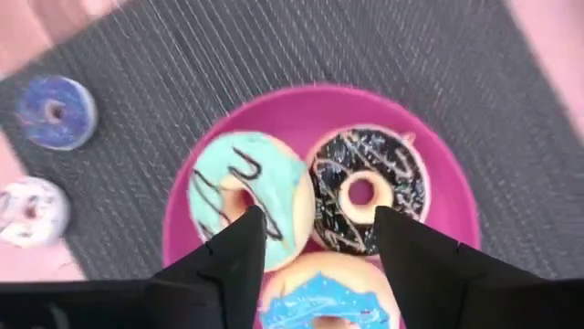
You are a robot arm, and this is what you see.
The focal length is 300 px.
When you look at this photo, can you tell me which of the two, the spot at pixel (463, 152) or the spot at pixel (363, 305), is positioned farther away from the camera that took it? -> The spot at pixel (463, 152).
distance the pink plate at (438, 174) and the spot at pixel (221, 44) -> Approx. 16.9 centimetres.
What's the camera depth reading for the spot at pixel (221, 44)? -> Approx. 20.8 centimetres.
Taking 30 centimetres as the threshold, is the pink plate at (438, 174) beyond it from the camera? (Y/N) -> N.
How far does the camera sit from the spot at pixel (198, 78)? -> Approx. 20.9 centimetres.
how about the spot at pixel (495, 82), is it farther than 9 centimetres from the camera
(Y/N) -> Y.
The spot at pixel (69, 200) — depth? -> Approx. 21.6 centimetres.
